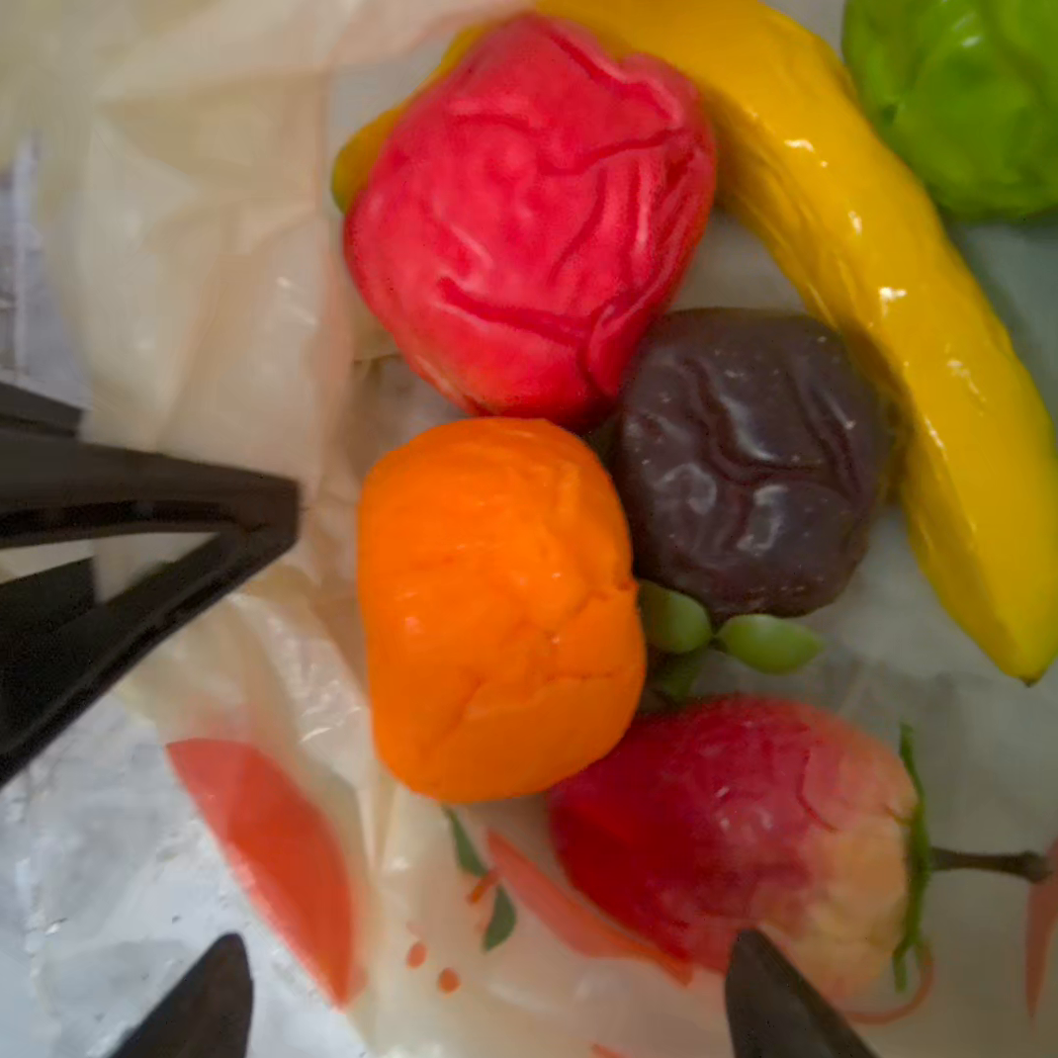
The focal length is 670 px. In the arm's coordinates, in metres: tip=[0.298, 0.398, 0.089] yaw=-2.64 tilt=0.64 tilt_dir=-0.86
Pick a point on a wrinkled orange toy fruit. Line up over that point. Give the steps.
Wrinkled orange toy fruit: at (493, 608)
Where the gripper would land: (515, 920)
Offset right in the picture ≈ 0.000 m
Offset up in the picture ≈ 0.049 m
Picture right, in the arm's axes = (cos(yaw), sin(yaw)) = (cos(-2.64), sin(-2.64)) = (-0.877, -0.481)
Picture up, in the arm's axes = (-sin(yaw), cos(yaw)) = (0.481, -0.877)
Move = offset right * picture right + offset up * picture up = 0.000 * (-0.877, -0.481) + 0.049 * (0.481, -0.877) = (0.024, -0.043) m
Target = tip + move = (0.298, 0.398) + (0.024, -0.043) = (0.322, 0.355) m
Distance to move = sqrt(0.024^2 + (-0.043)^2) = 0.049 m
Lined up before the move (within 0.02 m)? 0.049 >= 0.02, so no
